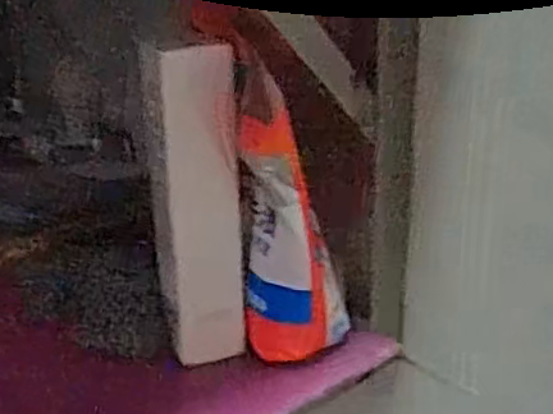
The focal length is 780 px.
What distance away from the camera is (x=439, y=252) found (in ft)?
1.69

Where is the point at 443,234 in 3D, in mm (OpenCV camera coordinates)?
(108, 18, 508)

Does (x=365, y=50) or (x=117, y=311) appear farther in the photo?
(x=117, y=311)

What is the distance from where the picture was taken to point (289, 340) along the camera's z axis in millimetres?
477

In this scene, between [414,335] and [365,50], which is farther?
[414,335]

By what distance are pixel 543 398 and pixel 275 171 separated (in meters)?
0.22

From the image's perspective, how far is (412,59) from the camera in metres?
0.48

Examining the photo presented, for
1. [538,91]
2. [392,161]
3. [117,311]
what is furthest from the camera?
[117,311]

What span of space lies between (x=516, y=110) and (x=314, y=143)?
116mm

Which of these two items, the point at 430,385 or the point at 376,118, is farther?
the point at 430,385

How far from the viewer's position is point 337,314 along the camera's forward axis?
48.6 centimetres

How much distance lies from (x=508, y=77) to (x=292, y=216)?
14.7 cm

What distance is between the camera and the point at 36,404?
0.69 meters

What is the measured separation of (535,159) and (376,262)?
0.407 ft

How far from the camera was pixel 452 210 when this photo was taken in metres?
0.50

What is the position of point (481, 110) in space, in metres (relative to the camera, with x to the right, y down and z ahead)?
(0.120, -0.057, 0.459)

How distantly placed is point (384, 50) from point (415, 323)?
195 mm

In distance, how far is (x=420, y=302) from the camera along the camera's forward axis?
0.54m

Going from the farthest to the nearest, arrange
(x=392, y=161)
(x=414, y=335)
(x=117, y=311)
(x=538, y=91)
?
1. (x=117, y=311)
2. (x=414, y=335)
3. (x=392, y=161)
4. (x=538, y=91)

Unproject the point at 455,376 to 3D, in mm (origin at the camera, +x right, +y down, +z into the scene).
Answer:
(120, 114, 528)

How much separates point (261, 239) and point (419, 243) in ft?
0.40

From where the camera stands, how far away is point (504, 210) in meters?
0.47

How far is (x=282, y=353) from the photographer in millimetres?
484
